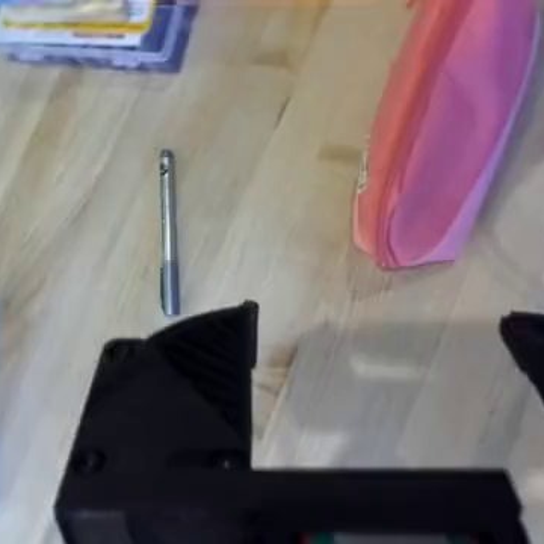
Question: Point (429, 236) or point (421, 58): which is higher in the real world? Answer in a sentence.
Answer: Point (421, 58) is higher.

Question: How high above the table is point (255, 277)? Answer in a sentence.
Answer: Its height is 0mm.

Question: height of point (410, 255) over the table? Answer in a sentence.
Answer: It's 35mm up.

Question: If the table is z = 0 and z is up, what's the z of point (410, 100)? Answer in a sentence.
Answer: It's 92mm up.

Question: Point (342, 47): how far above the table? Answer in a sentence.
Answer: Its height is 0mm.

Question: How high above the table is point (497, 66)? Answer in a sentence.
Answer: It's 63mm up.

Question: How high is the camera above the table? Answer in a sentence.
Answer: The camera is at 412mm.

